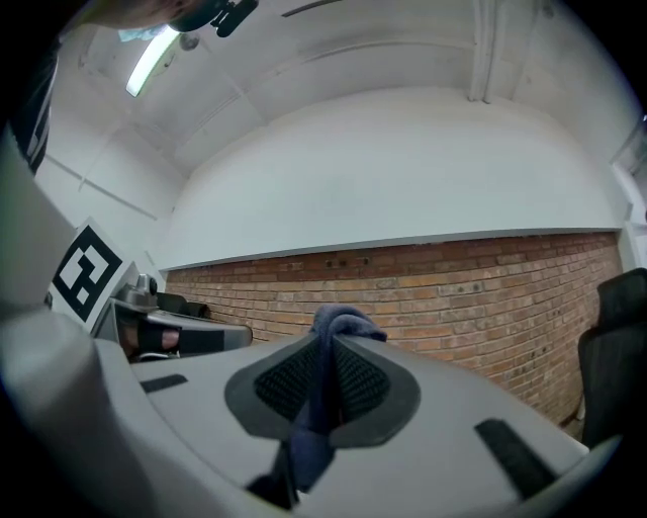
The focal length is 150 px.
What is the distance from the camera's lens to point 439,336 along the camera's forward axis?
0.545 meters

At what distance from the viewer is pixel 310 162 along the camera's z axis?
35.97 inches

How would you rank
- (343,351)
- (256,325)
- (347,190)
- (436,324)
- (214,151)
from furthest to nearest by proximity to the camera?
(214,151)
(256,325)
(347,190)
(436,324)
(343,351)

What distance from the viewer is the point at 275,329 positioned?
32.01 inches

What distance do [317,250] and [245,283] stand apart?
0.615 metres

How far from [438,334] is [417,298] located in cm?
19.1

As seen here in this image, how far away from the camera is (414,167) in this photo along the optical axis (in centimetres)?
66.4

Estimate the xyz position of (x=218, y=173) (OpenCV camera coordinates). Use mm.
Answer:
(-1237, -978, 1417)

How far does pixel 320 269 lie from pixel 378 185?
531 mm

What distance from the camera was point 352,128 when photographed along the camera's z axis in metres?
0.907

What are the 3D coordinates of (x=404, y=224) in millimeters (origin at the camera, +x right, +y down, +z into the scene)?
(338, -146, 605)

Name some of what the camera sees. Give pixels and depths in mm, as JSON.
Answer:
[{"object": "cloth", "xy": [341, 327], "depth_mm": 107}]

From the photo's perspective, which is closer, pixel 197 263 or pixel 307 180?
pixel 307 180

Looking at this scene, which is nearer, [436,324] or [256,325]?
[436,324]

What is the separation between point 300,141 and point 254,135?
0.937 m

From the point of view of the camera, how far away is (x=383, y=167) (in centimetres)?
72.3

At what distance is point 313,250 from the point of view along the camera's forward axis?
755 millimetres

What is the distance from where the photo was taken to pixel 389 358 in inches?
2.49
